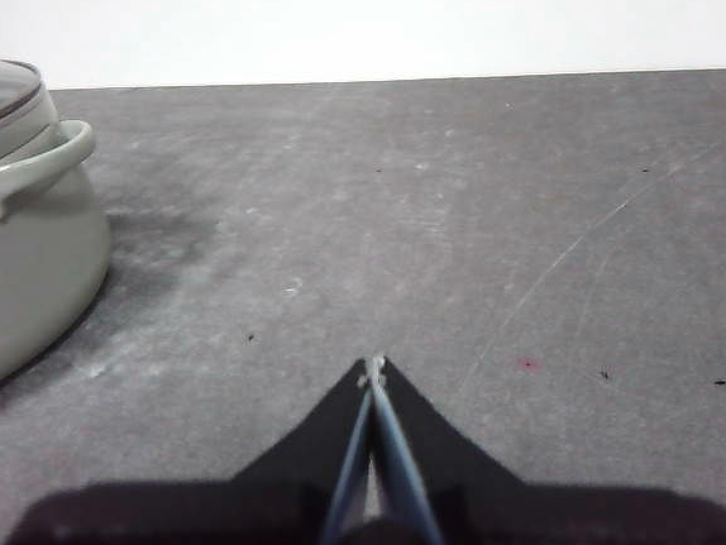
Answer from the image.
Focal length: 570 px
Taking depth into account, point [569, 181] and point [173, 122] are 47.8 centimeters apart.
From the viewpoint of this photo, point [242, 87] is 80.7 centimeters away.
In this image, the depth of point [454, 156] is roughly 54.0 centimeters.
